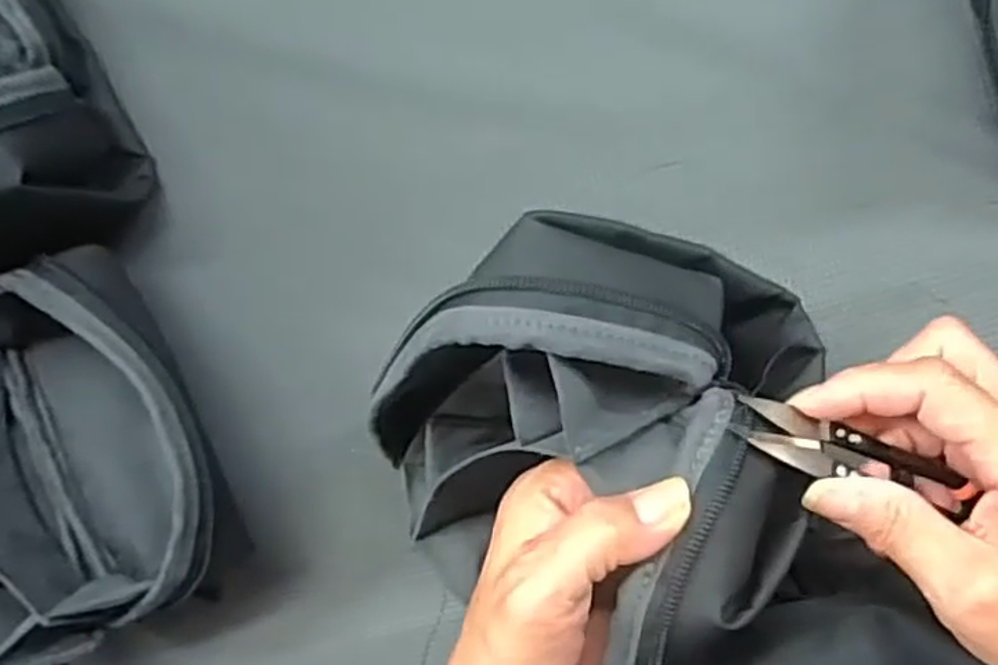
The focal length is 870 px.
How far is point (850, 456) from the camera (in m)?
0.268
